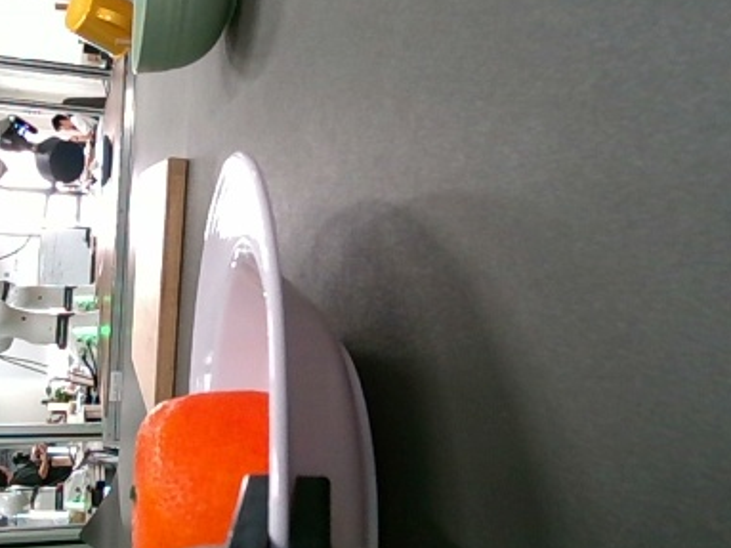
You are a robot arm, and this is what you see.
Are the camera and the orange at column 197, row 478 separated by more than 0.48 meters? no
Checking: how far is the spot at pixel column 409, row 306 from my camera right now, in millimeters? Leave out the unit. 196
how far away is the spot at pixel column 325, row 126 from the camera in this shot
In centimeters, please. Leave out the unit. 27.1
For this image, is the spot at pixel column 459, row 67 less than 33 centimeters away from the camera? yes
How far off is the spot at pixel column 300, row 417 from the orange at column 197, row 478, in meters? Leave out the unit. 0.049
